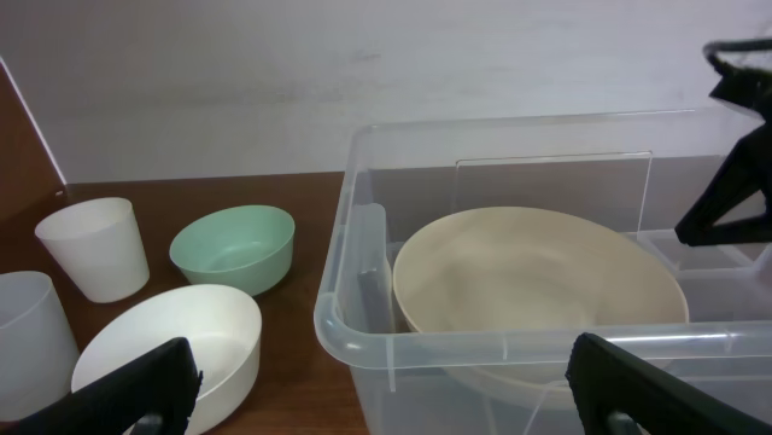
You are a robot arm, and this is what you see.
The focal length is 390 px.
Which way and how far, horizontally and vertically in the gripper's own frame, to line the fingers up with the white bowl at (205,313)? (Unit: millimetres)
To line the gripper up with the white bowl at (205,313) in its own frame, it should move 147 mm to the left and 135 mm down.
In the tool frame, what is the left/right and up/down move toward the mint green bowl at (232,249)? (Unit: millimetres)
Shift 172 mm to the left and 148 mm down.
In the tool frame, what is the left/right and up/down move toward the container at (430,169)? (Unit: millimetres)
To center the container at (430,169) on the tool axis, the gripper moves 40 mm to the right and 51 mm down.
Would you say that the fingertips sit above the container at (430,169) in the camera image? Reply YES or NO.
NO.
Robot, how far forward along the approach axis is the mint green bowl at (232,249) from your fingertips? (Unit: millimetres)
Around 301 mm to go.
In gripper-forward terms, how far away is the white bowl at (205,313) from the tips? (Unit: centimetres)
About 17.8 cm.
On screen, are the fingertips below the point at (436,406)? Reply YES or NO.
NO.
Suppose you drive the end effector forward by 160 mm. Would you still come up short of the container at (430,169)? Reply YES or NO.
YES
